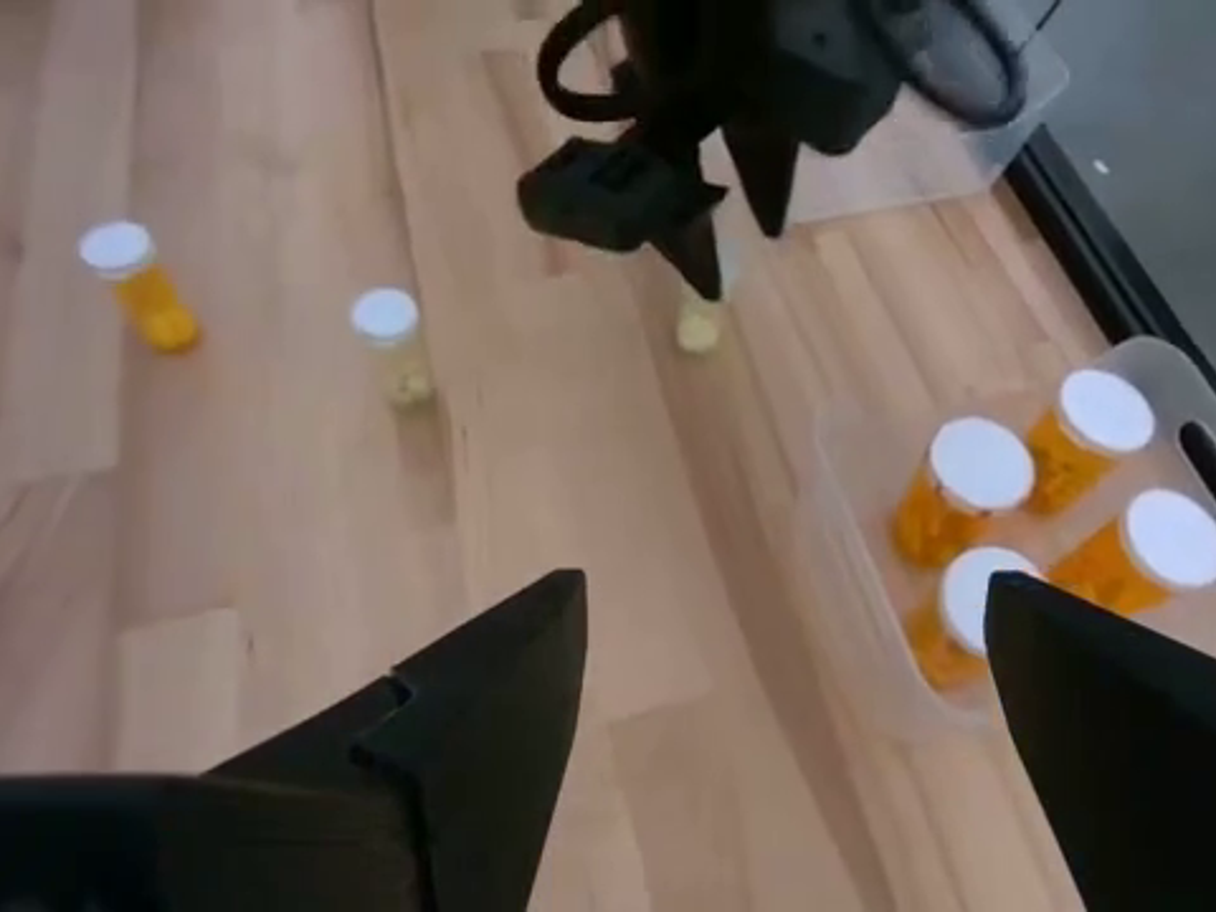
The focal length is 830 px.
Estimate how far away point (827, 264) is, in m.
0.494
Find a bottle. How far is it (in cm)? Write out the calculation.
Pixel: (120, 249)
Edges: (104, 225), (172, 349)
Apparent span = sqrt((172 - 104)^2 + (349 - 225)^2) = 141 px
Actual span ≈ 6.3 cm
Distance = focal length * actual span / apparent span = 830 * 6.3 / 141 = 37.1 cm
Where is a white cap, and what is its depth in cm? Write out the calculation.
Pixel: (981, 459)
Edges: (931, 464), (1032, 464)
Apparent span = 1032 - 931 = 101 px
Actual span ≈ 4.4 cm
Distance = focal length * actual span / apparent span = 830 * 4.4 / 101 = 36.2 cm
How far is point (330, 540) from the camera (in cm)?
36.1
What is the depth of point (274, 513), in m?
0.364
